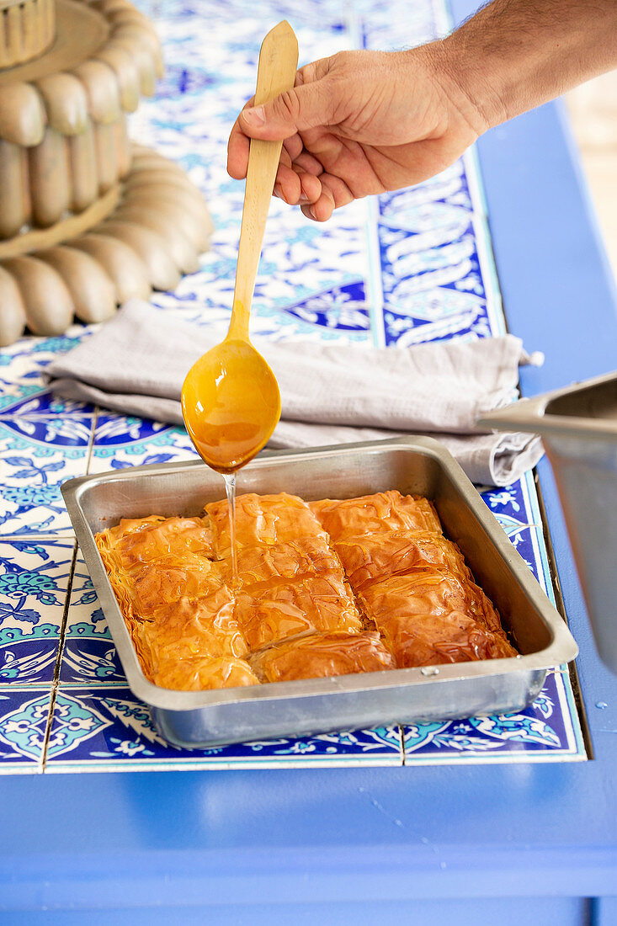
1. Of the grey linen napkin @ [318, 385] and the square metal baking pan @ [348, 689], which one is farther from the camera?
The grey linen napkin
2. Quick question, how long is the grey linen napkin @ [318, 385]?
Approximately 13.6 in
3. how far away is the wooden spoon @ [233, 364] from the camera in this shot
Approximately 35.1 in
